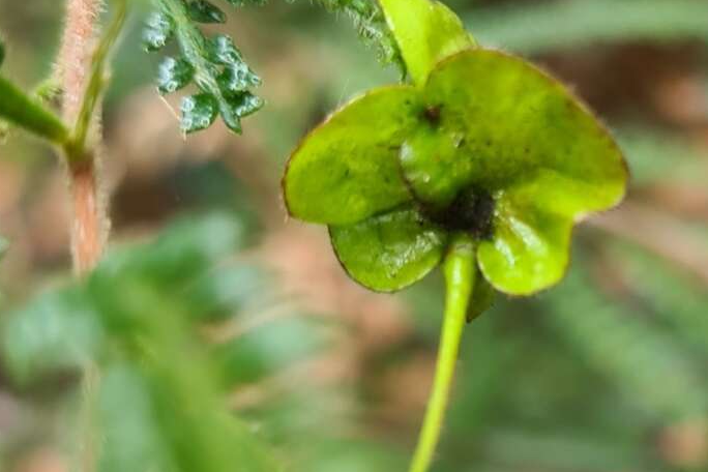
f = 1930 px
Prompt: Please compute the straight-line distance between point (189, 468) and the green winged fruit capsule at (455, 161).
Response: 0.8 inches.

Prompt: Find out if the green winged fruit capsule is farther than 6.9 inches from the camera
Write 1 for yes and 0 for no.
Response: 0

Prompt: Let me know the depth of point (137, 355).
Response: 3.0 inches.

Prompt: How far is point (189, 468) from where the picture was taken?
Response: 2.9 inches.

